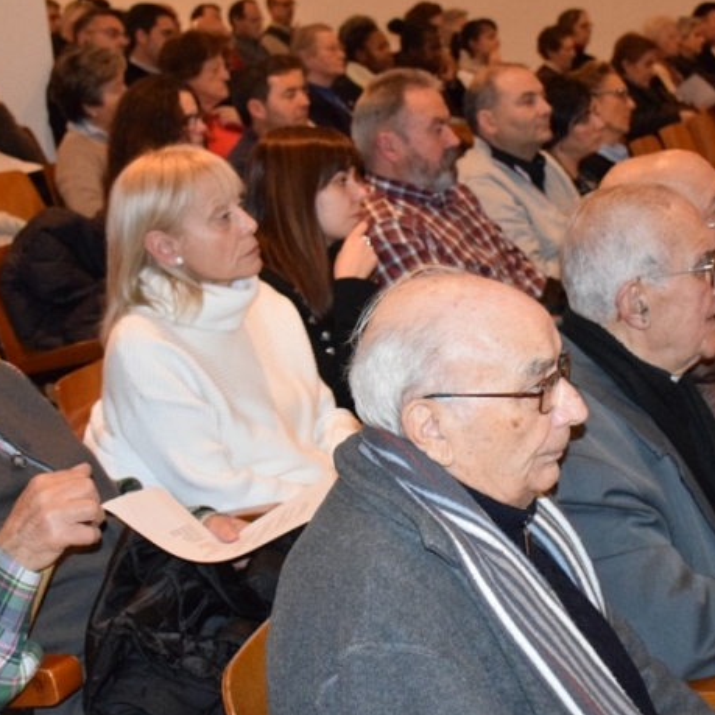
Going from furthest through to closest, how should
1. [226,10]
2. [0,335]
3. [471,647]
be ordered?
[226,10] > [0,335] > [471,647]

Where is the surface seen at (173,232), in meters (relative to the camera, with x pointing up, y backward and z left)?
(0.26, -2.61, 0.38)

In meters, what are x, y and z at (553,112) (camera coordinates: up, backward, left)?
(1.03, -5.26, -0.83)

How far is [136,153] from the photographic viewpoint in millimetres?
4043

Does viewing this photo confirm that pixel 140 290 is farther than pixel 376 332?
Yes

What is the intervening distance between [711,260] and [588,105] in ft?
10.5

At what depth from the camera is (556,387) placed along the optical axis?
1.54 meters

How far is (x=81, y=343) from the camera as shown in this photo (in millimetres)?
3637

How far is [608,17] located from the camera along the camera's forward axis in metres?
11.7

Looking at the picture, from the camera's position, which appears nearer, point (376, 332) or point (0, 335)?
point (376, 332)

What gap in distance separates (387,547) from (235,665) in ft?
0.90

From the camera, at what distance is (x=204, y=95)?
565 centimetres

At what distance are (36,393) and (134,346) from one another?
0.78 ft

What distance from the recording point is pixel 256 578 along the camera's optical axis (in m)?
2.09

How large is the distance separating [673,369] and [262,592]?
31.9 inches

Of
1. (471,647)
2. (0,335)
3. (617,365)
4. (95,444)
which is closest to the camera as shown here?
(471,647)

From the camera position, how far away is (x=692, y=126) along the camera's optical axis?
6.69 metres

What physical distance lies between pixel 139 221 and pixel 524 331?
1305mm

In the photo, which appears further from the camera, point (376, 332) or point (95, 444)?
point (95, 444)

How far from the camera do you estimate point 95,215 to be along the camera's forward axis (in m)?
4.31

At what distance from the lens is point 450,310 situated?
58.6 inches

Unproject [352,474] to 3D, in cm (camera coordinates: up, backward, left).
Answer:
(-13, -143, 1)

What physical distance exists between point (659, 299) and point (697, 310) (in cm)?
7
